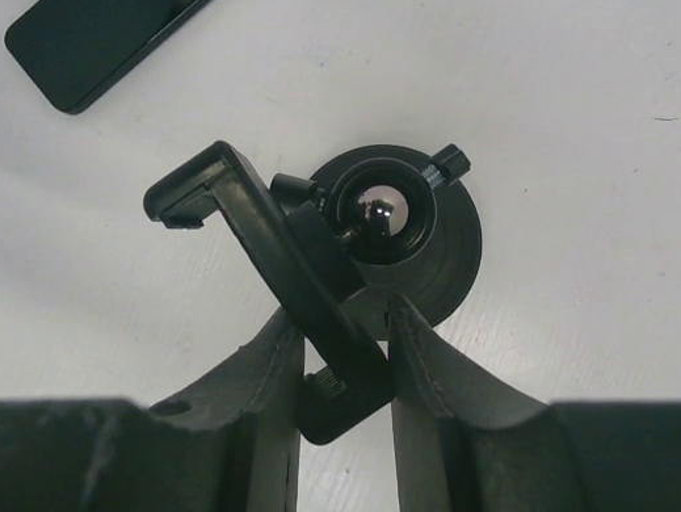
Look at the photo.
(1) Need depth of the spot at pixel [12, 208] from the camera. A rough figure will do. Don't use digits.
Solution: three hundred fourteen millimetres
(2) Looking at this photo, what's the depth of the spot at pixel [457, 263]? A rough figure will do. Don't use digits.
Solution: two hundred seventy-nine millimetres
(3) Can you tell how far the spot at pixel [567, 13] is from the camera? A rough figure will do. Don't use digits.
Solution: three hundred millimetres
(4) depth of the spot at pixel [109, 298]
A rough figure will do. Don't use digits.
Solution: three hundred seven millimetres
